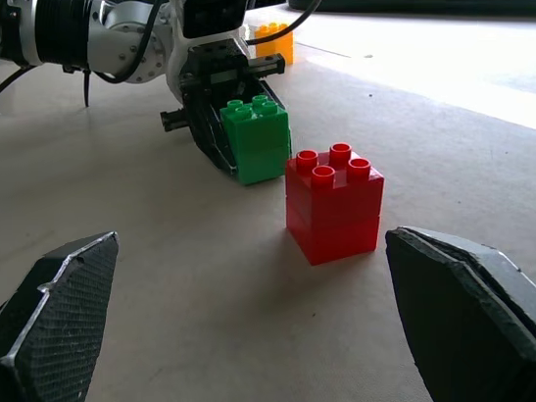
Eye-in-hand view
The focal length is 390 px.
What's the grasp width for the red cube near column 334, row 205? ~4.2cm
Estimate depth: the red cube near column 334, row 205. ~15.7cm
